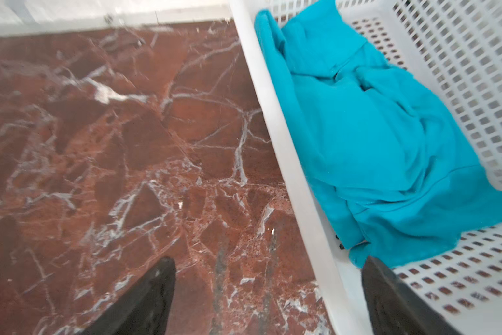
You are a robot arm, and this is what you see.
In the image from the wrist camera, what shift lines the gripper up on the white basket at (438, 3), in mm? Answer: 209 to the right; 107 up
How far in front of the tool tip does the white basket sit along the approach axis, ignoring sideways offset, in mm? Number only. Answer: 239
